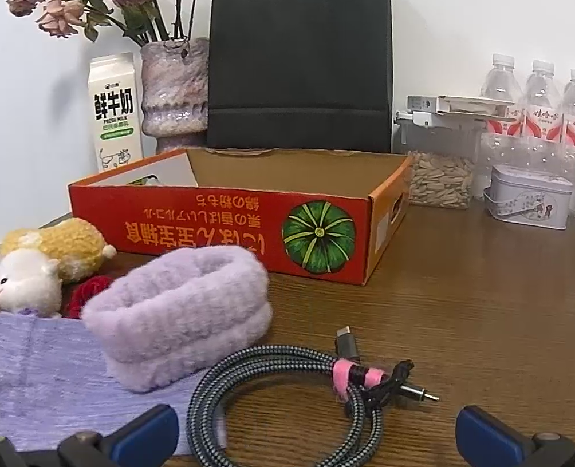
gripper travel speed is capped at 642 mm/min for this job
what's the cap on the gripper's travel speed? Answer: 642 mm/min
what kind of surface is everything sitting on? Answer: a dark brown wooden table
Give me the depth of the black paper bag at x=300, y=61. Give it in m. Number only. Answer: 0.53
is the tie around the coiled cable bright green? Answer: no, it's pink and black
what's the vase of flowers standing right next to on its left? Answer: a milk carton
